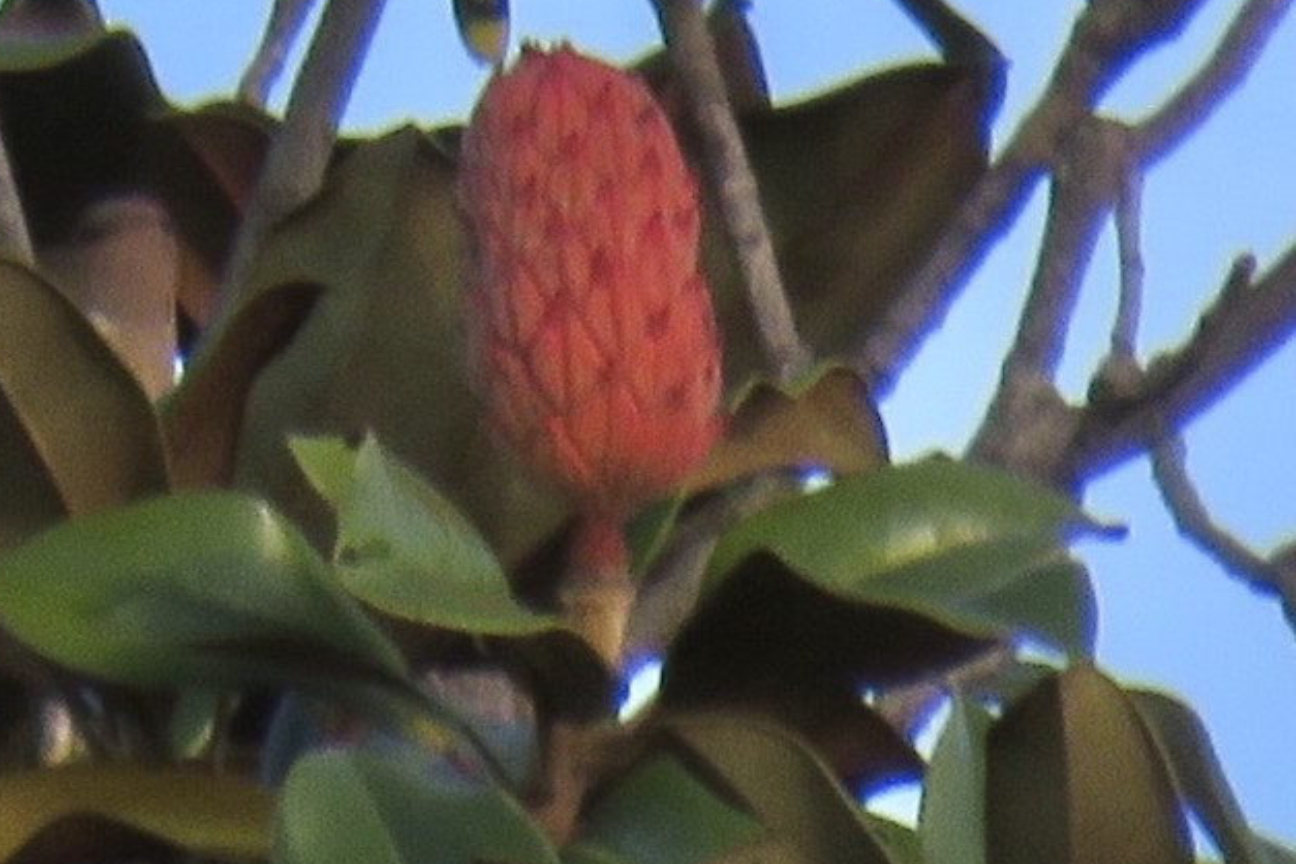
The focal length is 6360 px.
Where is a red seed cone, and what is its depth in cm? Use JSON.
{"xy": [588, 284], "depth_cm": 122.9}
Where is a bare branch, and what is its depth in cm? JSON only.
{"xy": [718, 153], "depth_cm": 151.3}
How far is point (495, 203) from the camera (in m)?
1.24
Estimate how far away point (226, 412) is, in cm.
140.1
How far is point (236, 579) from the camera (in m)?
1.26
